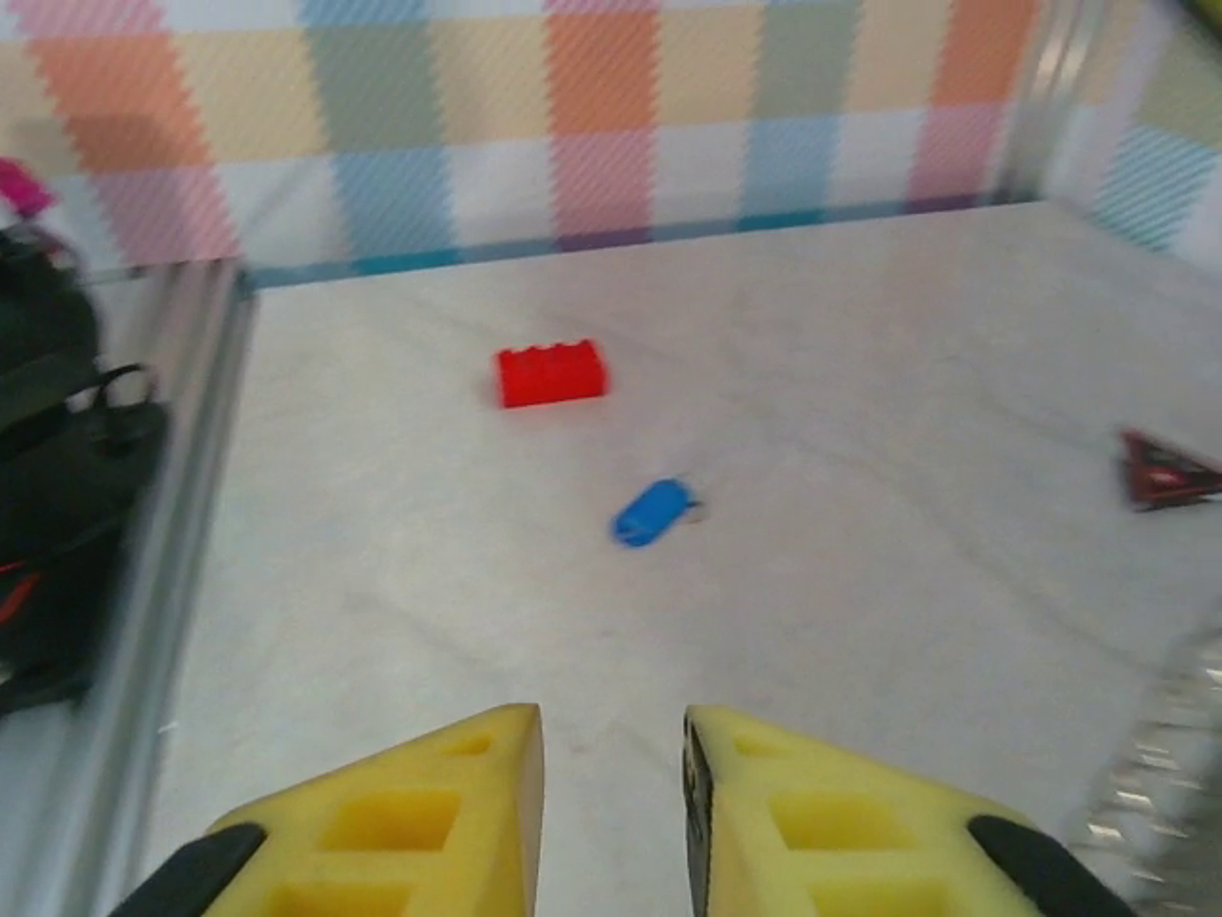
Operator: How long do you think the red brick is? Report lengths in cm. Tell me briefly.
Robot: Looks like 6.6 cm.
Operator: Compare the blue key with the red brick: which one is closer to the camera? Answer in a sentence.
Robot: That would be the blue key.
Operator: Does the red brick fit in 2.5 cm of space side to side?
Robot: No.
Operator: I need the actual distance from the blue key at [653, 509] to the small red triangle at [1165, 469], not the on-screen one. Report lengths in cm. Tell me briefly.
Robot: Around 26.9 cm.
